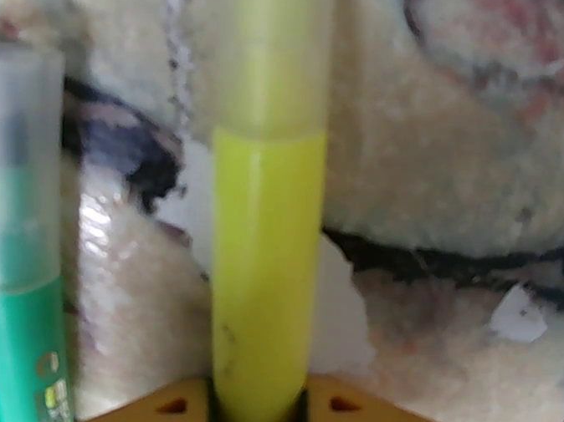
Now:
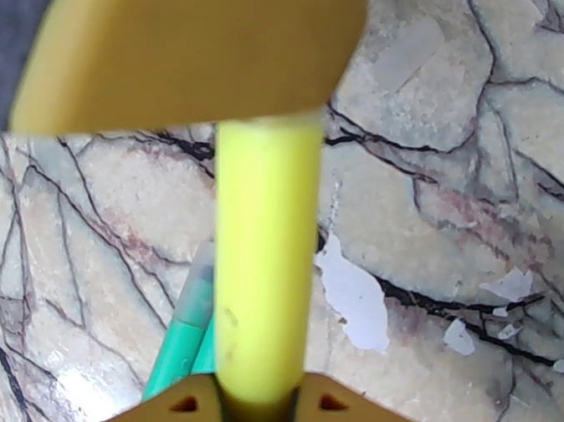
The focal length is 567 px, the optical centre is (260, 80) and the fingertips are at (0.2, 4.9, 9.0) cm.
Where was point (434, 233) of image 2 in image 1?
[467, 102]
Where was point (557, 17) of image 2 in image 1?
out of view
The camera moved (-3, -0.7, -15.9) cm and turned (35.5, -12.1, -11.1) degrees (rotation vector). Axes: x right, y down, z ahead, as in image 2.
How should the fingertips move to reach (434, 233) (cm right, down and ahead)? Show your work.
In image 1: (467, 102)
Lens distortion: small
Corrected for the turn = (467, 102) rotated by (-35.5, 12.1, 11.1) degrees = (659, 635)
Parallax in y = 635 − 233 = 402 px
Pixels from centre = 635 − 80 = 555 px
Depth = (focal length × move down − pixels from centre × move ahead) / parallax = (567 × (-0.7) − 555 × (-15.9)) / 402 = (-396.9 − (-8824.5)) / 402 = 8427.6 / 402 = 21.0 cm
Right of the camera ≈ 6.9 cm
Down from the camera ≈ 6.1 cm
From the fingertips = (right, down, depth) − fingertips = (6.9, 6.1, 21.0) − (0.2, 4.9, 9.0) = (6.7, 1.2, 12.0) cm
Between the fingers? no
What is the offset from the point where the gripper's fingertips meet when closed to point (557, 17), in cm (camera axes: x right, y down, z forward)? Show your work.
In image 1: out of view, so can't triangulate
Depth by eye ≈ 24.2 cm
Right of the camera ≈ 14.3 cm
Down from the camera ≈ -3.0 cm
From the fingertips = (right, down, depth) − fingertips = (14.3, -3.0, 24.2) − (0.2, 4.9, 9.0) = (14.1, -7.9, 15.2) cm
Between the fingers? no
